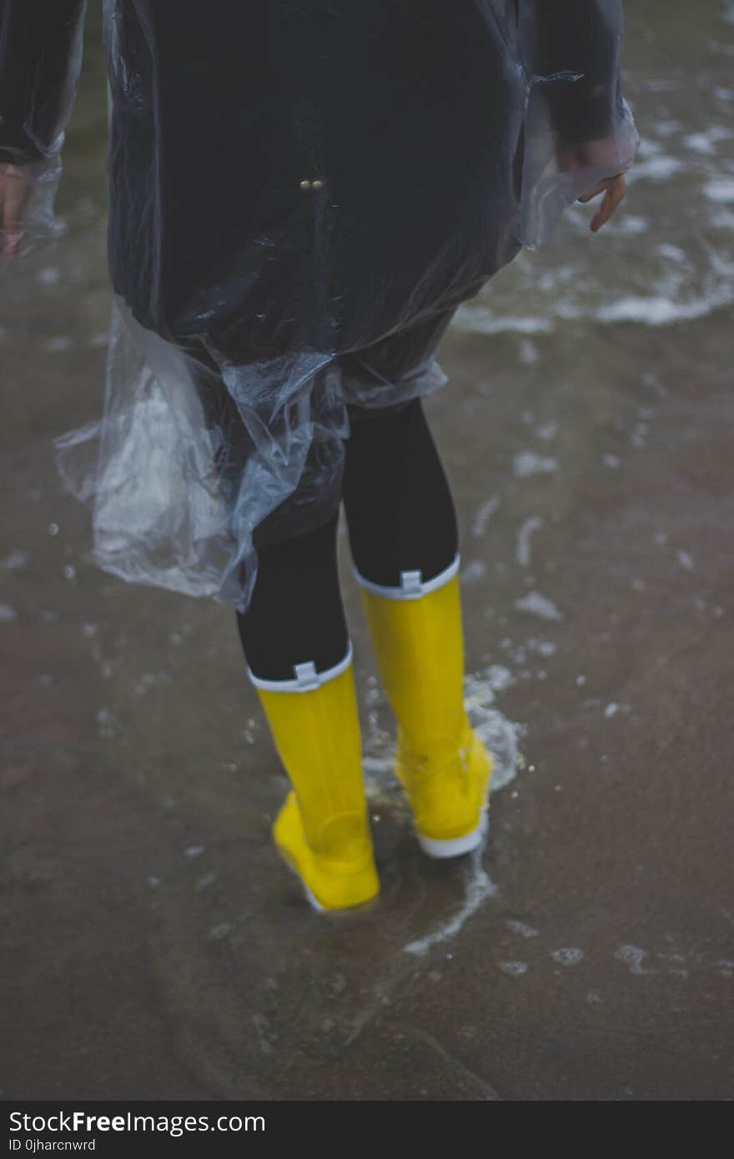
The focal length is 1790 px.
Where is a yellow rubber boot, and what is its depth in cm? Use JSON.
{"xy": [431, 708], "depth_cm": 179.2}
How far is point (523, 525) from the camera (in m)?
2.320
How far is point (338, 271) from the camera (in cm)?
144.5
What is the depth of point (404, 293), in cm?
147.7
